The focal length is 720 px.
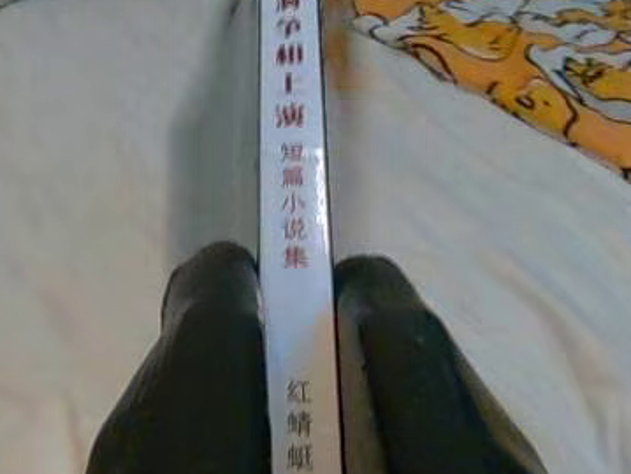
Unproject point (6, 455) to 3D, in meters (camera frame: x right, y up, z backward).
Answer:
(-0.135, -0.097, -0.308)

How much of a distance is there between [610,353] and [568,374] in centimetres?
3.3

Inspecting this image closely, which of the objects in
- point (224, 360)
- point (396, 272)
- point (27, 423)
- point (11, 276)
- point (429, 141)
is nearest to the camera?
point (224, 360)

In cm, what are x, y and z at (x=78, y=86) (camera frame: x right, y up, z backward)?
(-23.7, 15.0, -70.2)

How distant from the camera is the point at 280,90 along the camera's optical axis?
0.347ft

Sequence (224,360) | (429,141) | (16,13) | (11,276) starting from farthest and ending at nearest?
(16,13) > (429,141) > (11,276) > (224,360)

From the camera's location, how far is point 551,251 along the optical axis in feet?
1.605

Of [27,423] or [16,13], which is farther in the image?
[16,13]

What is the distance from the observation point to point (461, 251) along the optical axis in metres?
0.482

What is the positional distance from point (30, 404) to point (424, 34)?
644 mm

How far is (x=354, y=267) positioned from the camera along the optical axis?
3.86 inches

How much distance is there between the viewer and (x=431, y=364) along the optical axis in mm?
76

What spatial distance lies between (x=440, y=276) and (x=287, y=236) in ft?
1.208

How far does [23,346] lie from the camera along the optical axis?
37.1 cm

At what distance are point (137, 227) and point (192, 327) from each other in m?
0.417

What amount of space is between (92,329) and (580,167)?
1.341 ft

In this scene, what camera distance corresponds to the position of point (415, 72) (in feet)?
2.567

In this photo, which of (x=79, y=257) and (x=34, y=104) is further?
(x=34, y=104)

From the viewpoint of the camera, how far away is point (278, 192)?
10.0cm

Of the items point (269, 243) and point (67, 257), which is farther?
point (67, 257)

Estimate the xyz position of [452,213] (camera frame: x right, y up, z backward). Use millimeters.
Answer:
(96, 17, -527)

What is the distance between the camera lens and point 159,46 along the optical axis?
2.687 ft

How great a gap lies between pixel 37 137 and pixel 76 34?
30.1cm
